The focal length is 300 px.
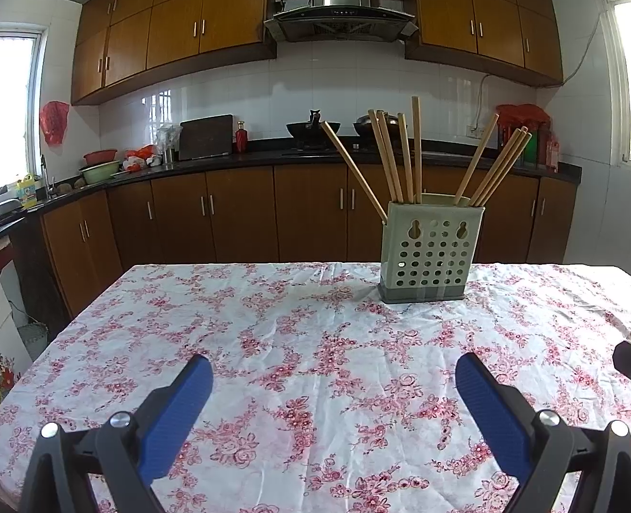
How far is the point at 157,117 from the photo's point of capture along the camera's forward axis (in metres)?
1.930

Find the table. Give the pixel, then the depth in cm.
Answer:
(288, 394), 25.7 cm

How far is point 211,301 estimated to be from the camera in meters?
0.422

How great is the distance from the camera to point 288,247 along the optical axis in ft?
5.404

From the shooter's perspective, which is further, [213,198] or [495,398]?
[213,198]

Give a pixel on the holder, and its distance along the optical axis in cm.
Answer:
(430, 253), 37.8 cm

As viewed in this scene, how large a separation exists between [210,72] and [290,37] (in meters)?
0.654

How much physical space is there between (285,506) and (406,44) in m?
2.278

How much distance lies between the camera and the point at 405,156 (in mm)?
305

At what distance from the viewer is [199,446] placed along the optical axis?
0.197m

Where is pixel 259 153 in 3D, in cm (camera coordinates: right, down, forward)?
(-34.5, -63.0, 171.2)

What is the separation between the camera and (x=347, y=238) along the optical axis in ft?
5.284

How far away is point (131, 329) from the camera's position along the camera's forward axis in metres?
0.351

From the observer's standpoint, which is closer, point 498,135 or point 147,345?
point 147,345

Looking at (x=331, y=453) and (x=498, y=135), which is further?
(x=498, y=135)

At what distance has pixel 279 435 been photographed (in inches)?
8.40

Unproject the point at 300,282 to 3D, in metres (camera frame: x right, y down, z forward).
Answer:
(-0.025, 0.041, 0.470)

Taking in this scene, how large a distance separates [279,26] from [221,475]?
6.513 feet

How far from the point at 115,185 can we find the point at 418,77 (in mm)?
2167
